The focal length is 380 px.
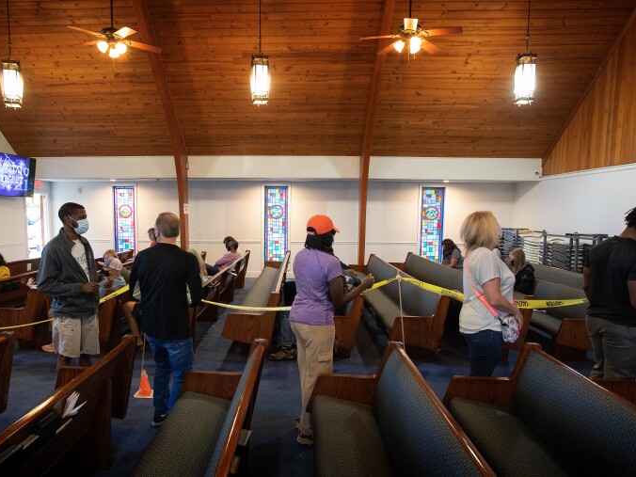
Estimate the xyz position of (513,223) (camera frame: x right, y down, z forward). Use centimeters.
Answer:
(455, -35, 916)

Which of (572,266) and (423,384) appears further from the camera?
(572,266)

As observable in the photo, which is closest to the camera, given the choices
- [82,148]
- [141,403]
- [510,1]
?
[141,403]

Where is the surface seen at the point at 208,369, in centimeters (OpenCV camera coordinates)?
(-111, 132, 379)

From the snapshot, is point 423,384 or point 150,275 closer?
point 423,384

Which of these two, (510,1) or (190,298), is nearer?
(190,298)

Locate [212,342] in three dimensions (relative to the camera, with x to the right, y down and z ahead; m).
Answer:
(-1.28, 1.25, 4.50)

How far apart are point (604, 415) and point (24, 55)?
8071 millimetres

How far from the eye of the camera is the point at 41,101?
6.52 m

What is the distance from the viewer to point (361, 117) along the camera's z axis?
7021mm

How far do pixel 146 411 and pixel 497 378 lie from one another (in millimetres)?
2475

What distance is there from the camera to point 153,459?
1.66 meters

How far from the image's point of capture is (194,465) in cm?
167

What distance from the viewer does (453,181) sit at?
8698mm

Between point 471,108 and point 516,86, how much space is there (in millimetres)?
2374

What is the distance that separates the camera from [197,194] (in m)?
8.99

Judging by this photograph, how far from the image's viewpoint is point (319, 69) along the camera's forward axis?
20.3 feet

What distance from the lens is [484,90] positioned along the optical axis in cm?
655

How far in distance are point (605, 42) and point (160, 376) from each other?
760 centimetres

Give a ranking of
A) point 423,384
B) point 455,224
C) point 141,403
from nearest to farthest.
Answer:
point 423,384
point 141,403
point 455,224

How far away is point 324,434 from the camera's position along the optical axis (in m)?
1.88

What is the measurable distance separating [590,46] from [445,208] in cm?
405

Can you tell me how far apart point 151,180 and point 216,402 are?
308 inches
